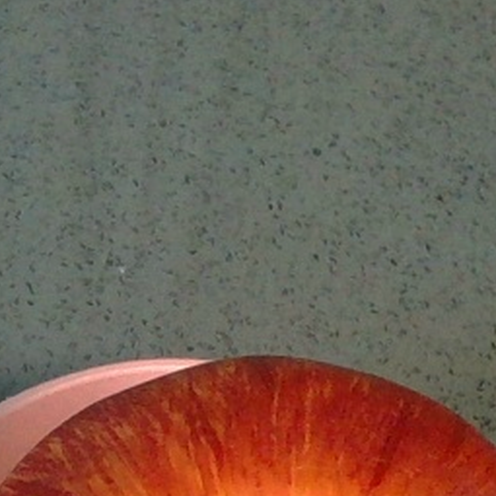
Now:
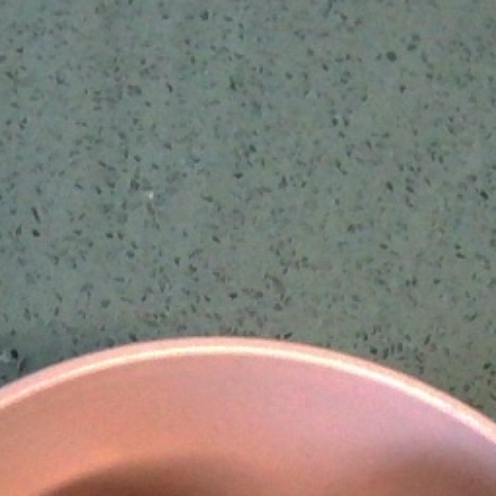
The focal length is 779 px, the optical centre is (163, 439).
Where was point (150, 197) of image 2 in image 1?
[122, 271]
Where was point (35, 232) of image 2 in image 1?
[30, 302]
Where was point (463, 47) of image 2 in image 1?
[376, 142]
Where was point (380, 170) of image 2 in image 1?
[308, 244]
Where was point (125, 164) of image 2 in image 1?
[101, 245]
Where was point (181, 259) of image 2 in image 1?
[148, 321]
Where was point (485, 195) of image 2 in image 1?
[394, 262]
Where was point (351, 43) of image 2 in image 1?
[284, 142]
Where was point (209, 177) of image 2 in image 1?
[169, 254]
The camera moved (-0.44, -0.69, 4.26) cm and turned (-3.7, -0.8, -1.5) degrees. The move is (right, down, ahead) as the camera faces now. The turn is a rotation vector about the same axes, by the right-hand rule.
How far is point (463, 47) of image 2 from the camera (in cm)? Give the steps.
In image 1: (376, 142)
Lens distortion: small
With the camera's turn undone = (376, 142) rotated by (3.7, 0.8, 1.5) degrees = (402, 88)
Parallax in x = 402 - 463 = -61 px
Pixels from centre = 402 - 163 = 239 px
Depth = (focal length * move right - pixels from centre * move ahead) / parallax = (779 * (-0.44) - 239 * 4.26) / (-61) = (-342.76 - 1018.14) / (-61) = -1360.9 / (-61) = 22.3 cm
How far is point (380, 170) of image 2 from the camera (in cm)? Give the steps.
In image 1: (308, 244)
Lens distortion: small
With the camera's turn undone = (308, 244) rotated by (3.7, 0.8, 1.5) degrees = (328, 193)
Parallax in x = 328 - 380 = -52 px
Pixels from centre = 328 - 163 = 165 px
Depth = (focal length * move right - pixels from centre * move ahead) / parallax = (779 * (-0.44) - 165 * 4.26) / (-52) = (-342.76 - 702.9) / (-52) = -1045.66 / (-52) = 20.1 cm
